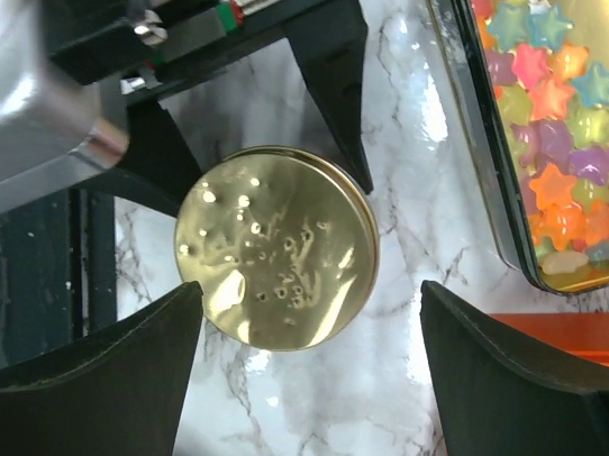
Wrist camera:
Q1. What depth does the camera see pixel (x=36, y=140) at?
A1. Approximately 7.7 cm.

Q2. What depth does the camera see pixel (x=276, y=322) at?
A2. Approximately 17.9 cm.

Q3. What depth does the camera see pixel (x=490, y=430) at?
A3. Approximately 8.3 cm.

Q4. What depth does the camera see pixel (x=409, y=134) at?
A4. Approximately 22.9 cm.

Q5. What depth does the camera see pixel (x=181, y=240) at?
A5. Approximately 18.3 cm.

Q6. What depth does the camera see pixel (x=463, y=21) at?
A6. Approximately 17.6 cm.

